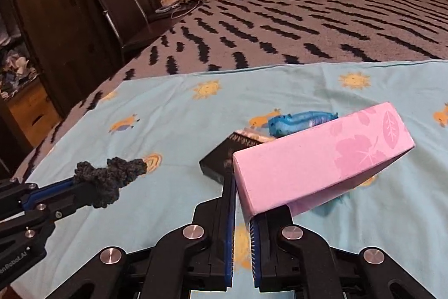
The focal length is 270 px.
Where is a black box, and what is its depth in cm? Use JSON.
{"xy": [216, 163], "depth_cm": 32.6}
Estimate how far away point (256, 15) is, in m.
1.00
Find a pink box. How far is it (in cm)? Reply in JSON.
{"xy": [311, 166], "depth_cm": 9.4}
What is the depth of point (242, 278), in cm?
20.8
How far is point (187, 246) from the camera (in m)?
0.07
